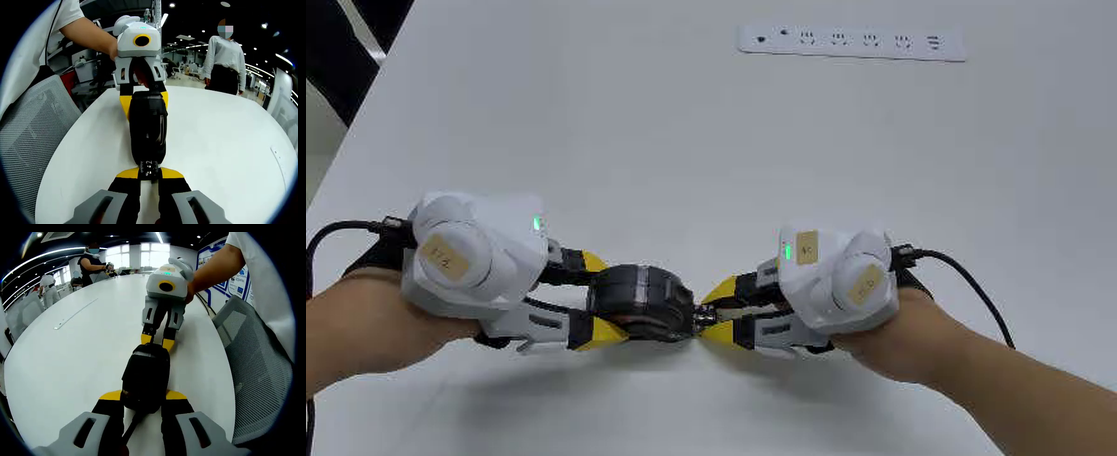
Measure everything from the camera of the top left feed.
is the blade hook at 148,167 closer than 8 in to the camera yes
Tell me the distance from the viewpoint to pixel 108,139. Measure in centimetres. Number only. 18.1
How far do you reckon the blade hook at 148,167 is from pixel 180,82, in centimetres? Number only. 379.7
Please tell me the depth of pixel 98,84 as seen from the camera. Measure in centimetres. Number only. 101.6
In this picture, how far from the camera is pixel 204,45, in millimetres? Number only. 3759
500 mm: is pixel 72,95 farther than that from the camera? yes
